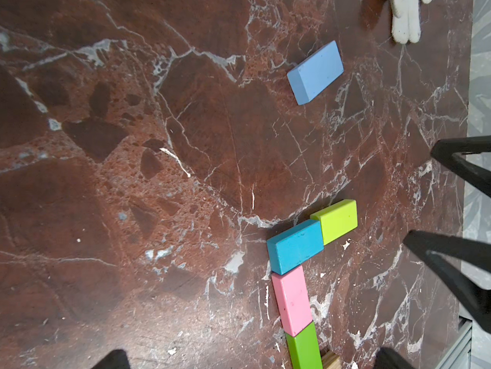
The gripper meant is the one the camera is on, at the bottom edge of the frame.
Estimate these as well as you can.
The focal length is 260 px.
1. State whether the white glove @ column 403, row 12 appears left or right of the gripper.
right
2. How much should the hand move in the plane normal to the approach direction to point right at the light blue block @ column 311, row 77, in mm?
right 53, then up 86
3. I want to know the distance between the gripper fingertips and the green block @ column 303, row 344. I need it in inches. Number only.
7.3
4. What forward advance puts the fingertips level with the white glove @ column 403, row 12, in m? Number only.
0.333
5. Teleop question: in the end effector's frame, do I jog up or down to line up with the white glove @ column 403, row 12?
up
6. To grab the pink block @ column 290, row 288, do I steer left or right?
right
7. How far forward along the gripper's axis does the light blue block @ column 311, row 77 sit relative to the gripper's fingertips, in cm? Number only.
19.8
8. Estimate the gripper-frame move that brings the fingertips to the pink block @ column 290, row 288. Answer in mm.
right 36, then down 77, then forward 125
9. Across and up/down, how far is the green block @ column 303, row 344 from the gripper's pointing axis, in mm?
right 52, then down 137
